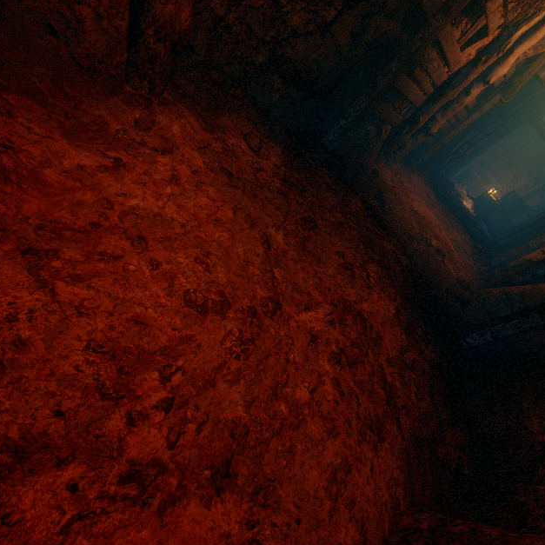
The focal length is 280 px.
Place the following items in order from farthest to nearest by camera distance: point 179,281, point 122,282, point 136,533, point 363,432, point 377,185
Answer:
1. point 377,185
2. point 363,432
3. point 179,281
4. point 122,282
5. point 136,533

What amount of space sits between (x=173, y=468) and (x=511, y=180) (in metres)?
23.2

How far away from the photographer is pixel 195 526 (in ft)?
4.34

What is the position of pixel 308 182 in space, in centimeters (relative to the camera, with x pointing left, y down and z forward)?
(-49, -122, 380)

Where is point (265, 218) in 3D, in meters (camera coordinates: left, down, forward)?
(0.07, -0.56, 2.87)

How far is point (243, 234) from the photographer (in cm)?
255

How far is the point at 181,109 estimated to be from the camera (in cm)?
268

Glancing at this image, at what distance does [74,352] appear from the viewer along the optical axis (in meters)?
1.30

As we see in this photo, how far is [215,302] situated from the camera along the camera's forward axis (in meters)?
1.96

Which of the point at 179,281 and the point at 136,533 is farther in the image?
the point at 179,281

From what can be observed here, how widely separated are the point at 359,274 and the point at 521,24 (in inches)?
240

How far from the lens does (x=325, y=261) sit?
3060 mm

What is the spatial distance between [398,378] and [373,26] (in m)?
4.85

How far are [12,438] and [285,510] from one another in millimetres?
1377

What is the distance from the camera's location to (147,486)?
125 centimetres

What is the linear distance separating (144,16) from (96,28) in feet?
1.29

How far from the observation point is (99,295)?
1551mm

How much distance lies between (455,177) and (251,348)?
22.3 meters

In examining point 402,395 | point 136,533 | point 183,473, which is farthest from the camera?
point 402,395

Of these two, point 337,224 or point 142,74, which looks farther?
point 337,224

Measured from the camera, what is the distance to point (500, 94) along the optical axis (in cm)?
824

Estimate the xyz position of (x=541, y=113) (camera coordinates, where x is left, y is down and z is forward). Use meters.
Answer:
(-11.47, -6.79, 11.94)

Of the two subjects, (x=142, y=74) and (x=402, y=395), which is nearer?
(x=142, y=74)
